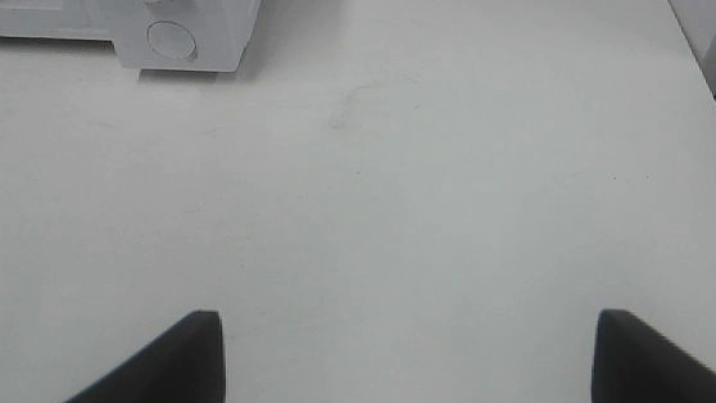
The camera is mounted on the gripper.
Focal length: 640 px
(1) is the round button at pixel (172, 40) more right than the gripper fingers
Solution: nope
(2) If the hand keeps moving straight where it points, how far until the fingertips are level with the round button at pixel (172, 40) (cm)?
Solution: roughly 40.1 cm
